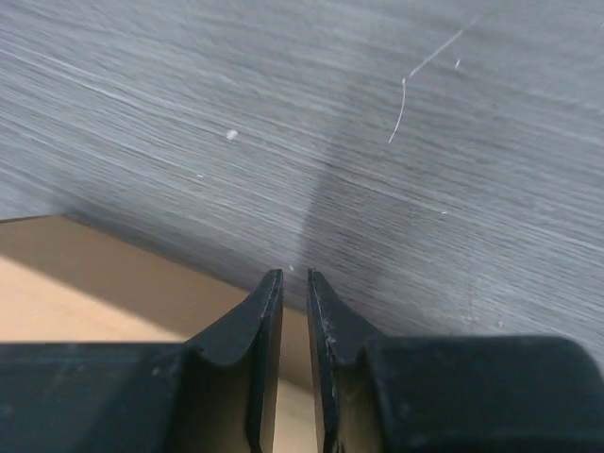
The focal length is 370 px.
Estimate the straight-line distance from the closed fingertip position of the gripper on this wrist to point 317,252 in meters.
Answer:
0.044

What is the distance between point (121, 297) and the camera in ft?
0.534

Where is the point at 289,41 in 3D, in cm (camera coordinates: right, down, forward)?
(-0.4, -9.1, 17.8)

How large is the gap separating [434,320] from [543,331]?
49 millimetres

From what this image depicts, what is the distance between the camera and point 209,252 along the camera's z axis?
20.4 centimetres

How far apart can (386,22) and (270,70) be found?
0.058 m

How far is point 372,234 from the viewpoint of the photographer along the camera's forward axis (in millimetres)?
184

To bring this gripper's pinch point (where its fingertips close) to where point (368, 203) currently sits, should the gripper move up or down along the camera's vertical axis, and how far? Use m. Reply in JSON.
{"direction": "up", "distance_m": 0.031}

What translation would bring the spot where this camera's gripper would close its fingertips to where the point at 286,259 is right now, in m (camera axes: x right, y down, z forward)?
(-0.003, -0.003, 0.046)

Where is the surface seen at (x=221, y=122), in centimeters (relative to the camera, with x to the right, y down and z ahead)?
(-3.9, -5.6, 19.1)

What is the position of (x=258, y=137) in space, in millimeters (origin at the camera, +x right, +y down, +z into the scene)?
(-20, -48, 189)

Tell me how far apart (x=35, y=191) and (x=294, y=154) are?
16.3cm

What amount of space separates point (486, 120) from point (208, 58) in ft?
0.452

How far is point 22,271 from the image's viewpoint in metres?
0.162

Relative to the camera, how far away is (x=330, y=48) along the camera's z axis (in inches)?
6.87

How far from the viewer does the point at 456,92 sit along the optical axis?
0.166 metres

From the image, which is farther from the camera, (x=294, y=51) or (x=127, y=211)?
(x=127, y=211)

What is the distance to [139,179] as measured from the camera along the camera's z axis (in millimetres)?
206

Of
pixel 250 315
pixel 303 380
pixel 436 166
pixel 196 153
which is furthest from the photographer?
pixel 196 153

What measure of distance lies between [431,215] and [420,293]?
1.53 inches

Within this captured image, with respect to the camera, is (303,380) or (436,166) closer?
(303,380)

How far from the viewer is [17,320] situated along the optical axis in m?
0.172

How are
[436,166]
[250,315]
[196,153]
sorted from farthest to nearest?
1. [196,153]
2. [436,166]
3. [250,315]

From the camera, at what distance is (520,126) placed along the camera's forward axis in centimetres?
16.3

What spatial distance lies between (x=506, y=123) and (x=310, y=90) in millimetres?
91

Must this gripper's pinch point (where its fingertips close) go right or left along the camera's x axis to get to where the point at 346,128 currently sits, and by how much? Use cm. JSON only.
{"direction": "right", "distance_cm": 2.6}

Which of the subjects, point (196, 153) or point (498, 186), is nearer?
point (498, 186)
